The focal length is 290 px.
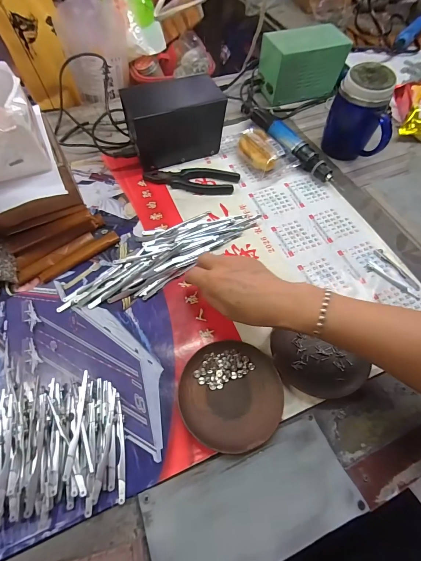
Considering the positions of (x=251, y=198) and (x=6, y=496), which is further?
(x=251, y=198)

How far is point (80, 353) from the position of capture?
14.35 inches

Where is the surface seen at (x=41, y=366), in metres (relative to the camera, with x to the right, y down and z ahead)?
(-0.207, 0.105, 0.356)

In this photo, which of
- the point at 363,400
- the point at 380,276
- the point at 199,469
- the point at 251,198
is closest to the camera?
the point at 199,469

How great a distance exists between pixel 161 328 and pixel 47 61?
0.592 metres

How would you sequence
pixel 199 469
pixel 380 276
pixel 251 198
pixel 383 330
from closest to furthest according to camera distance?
pixel 383 330
pixel 199 469
pixel 380 276
pixel 251 198

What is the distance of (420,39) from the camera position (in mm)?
845

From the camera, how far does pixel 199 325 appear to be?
1.264ft

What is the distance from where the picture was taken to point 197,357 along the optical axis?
351 millimetres

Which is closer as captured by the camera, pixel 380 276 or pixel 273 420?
pixel 273 420

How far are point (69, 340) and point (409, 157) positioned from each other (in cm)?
70.1

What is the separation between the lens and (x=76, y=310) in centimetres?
39.5

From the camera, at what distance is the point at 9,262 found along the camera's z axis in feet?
1.337

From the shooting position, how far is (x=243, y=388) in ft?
1.102

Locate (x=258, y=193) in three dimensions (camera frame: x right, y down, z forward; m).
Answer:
(0.085, -0.156, 0.518)

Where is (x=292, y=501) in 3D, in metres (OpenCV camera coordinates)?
(0.080, 0.214, 0.281)

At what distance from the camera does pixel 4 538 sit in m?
0.271

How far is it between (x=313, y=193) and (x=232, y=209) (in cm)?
15.5

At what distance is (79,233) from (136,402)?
26.8cm

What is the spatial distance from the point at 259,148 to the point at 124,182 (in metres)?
0.249

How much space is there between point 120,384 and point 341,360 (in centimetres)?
26.8

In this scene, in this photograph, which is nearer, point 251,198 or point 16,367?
point 16,367

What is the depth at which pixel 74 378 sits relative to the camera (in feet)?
1.129
